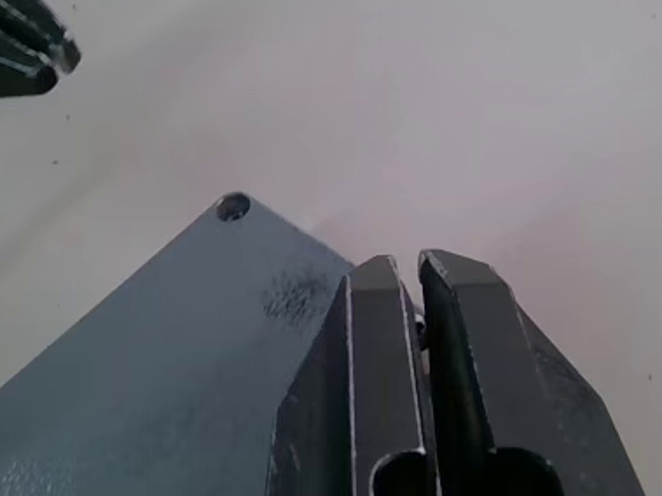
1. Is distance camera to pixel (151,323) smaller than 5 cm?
no
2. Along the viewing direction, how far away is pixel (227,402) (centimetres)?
The depth is 11.4 cm.
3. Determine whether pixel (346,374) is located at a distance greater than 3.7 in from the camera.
no
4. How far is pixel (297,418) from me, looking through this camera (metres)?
0.067 m.
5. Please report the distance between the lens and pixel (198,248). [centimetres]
14.0 cm.
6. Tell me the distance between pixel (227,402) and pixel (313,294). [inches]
Estimated: 1.0 in.
